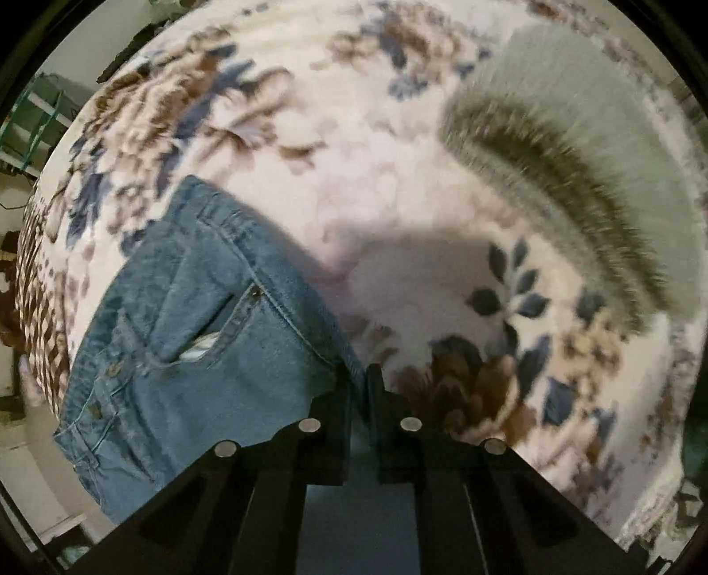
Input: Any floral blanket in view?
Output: Yes
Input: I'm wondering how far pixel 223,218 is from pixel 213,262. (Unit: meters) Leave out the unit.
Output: 0.033
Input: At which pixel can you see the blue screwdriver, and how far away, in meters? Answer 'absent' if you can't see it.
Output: absent
